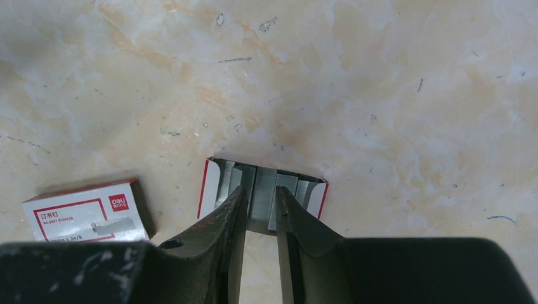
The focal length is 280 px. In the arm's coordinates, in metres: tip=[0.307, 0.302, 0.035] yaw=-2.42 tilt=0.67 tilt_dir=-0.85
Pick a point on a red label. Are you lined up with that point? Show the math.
Red label: pixel (118, 201)
Spot straight below the gripper: (262, 183)
Error right in the image ≈ -0.084 m
Error up in the image ≈ -0.010 m
Image right, in the arm's axes = (cos(yaw), sin(yaw)) = (cos(-2.42), sin(-2.42)) = (-0.751, -0.661)
Image up, in the arm's axes = (-sin(yaw), cos(yaw)) = (0.661, -0.751)
Move = error right · image right + error up · image up = -0.084 · (-0.751, -0.661) + (-0.010) · (0.661, -0.751) = (0.056, 0.063) m
Target = tip + move = (0.307, 0.302) + (0.056, 0.063) = (0.363, 0.365) m
Distance to move = √(0.056² + 0.063²) = 0.084 m
Lined up (within 0.02 m)? 0.084 ≥ 0.02, so no
